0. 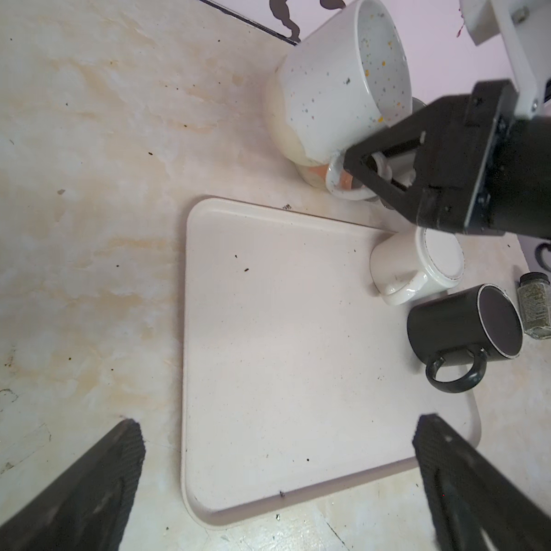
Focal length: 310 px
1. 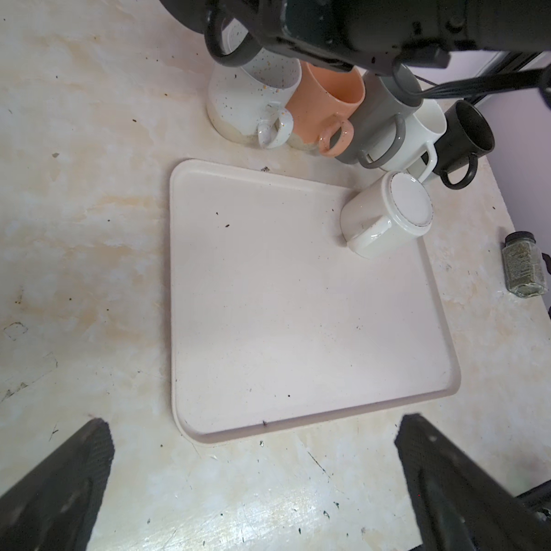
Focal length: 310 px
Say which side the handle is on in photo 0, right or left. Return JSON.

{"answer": "right"}

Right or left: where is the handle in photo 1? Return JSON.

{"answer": "right"}

